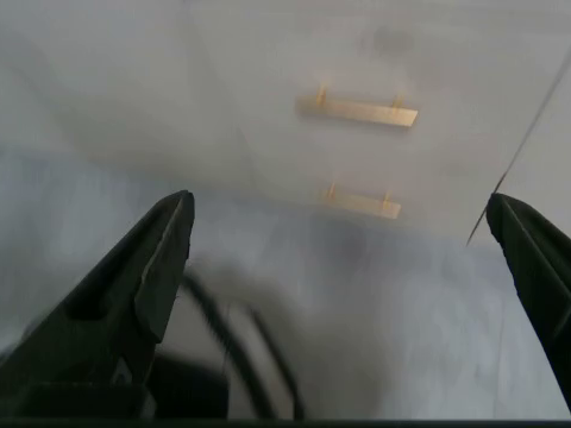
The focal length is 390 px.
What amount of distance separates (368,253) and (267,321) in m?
0.243

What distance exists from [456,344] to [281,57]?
58.0 cm

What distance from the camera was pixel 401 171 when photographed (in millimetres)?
543

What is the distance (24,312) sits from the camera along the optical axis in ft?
2.895

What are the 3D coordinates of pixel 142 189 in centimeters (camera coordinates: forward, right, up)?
(96.4, -34.2, 5.9)

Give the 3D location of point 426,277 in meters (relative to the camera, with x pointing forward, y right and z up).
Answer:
(0.752, 0.279, -0.126)

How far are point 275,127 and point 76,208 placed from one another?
0.656 m

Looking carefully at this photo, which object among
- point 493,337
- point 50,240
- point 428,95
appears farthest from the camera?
point 50,240

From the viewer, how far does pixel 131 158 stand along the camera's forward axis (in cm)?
80.1

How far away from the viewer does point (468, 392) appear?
65.4cm

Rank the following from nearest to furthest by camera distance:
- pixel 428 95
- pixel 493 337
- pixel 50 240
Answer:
pixel 428 95 < pixel 493 337 < pixel 50 240

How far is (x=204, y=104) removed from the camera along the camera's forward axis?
1.845 feet

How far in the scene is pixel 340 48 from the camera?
400 millimetres

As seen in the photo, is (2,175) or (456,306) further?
(2,175)

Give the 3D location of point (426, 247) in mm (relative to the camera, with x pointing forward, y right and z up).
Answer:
(777, 288, -69)

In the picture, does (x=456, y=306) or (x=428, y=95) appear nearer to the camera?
(x=428, y=95)

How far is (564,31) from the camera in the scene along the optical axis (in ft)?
1.020

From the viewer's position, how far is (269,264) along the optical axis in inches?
32.01

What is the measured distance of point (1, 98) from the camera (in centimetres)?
76.0

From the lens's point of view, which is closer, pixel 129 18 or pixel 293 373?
pixel 129 18

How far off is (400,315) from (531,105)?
46.4 centimetres

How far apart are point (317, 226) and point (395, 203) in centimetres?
24.7

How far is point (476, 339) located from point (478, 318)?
40 mm
